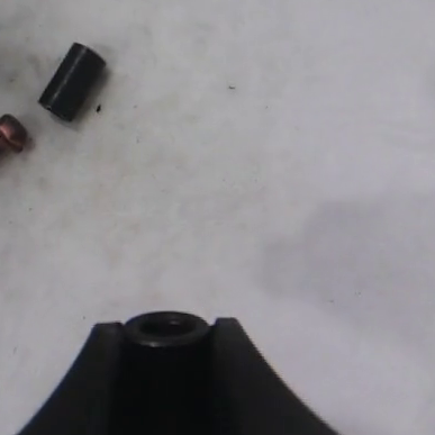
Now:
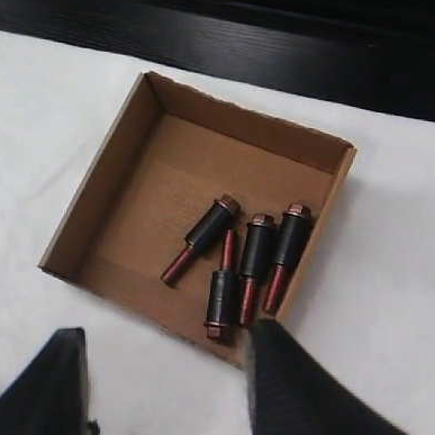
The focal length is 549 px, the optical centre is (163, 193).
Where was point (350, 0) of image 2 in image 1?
out of view
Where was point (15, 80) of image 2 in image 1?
out of view
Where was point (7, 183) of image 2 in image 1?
out of view
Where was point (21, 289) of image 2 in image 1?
out of view
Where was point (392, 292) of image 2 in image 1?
out of view
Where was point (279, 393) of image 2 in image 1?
on the gripper
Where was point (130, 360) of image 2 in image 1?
out of view
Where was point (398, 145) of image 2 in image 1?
out of view
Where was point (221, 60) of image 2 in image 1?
out of view
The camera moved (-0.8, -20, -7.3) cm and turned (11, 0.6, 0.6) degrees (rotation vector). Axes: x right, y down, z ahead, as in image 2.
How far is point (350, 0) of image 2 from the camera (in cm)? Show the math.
Same point in image 1: out of view, so can't triangulate
Estimated depth ≈ 41.0 cm
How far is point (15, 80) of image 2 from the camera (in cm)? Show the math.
Same point in image 1: out of view, so can't triangulate
Estimated depth ≈ 44.4 cm
